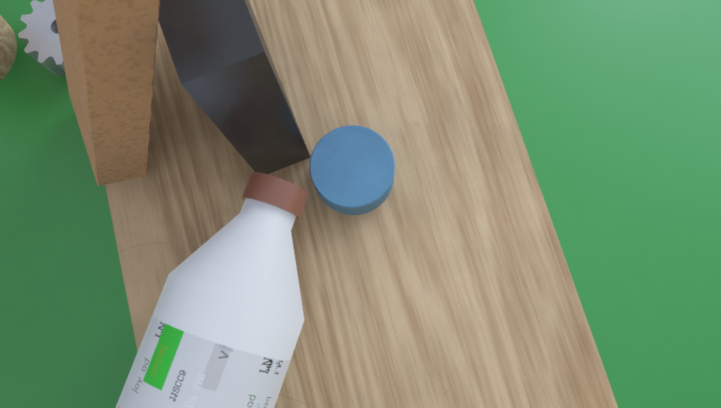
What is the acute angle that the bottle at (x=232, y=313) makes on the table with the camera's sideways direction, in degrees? 71
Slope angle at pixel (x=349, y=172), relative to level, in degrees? 0
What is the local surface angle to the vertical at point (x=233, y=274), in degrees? 62
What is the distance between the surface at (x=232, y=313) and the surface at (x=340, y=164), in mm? 98
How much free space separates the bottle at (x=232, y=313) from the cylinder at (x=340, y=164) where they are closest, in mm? 7
